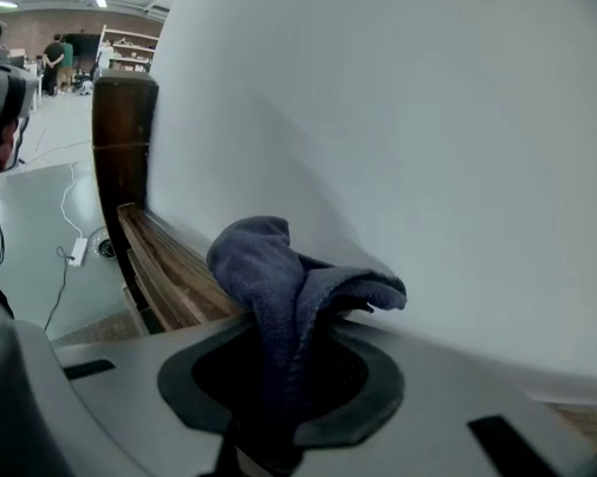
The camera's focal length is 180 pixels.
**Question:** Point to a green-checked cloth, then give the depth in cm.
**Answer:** This photo doesn't show any green-checked cloth.

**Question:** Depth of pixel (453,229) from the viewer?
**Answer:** Maybe 9.2 cm.

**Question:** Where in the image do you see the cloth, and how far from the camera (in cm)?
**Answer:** (268,266), 10.3 cm

